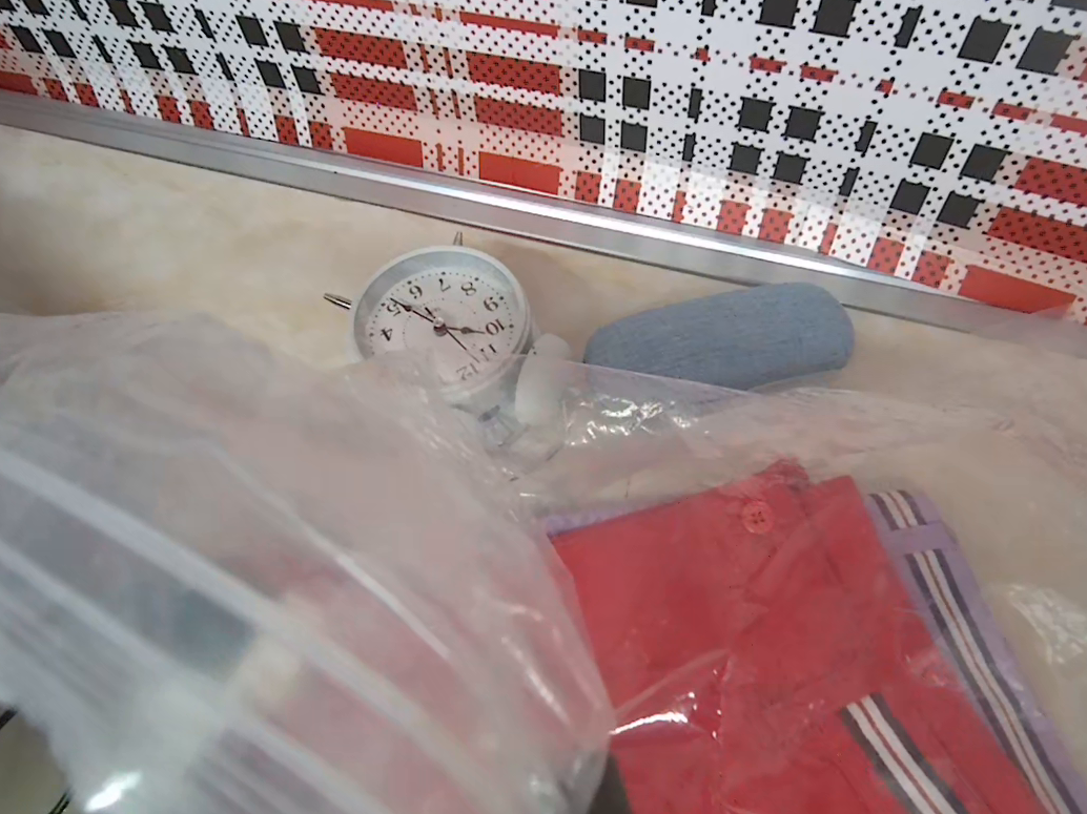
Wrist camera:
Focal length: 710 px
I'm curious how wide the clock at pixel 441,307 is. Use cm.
approximately 7.2 cm
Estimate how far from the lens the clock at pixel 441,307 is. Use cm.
approximately 42.2 cm
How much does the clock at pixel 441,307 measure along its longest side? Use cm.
approximately 10.4 cm
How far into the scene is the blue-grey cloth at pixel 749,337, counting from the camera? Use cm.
approximately 45.7 cm
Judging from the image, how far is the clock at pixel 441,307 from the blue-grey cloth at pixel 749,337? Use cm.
approximately 19.7 cm
